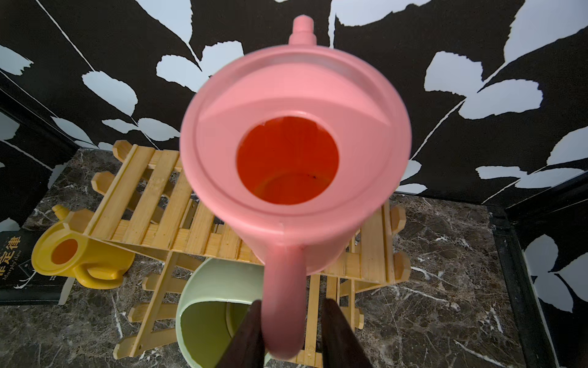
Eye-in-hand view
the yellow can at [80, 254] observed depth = 349 millimetres
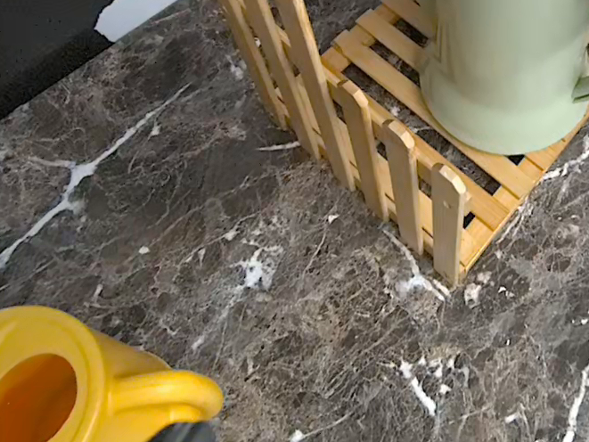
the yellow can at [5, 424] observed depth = 373 millimetres
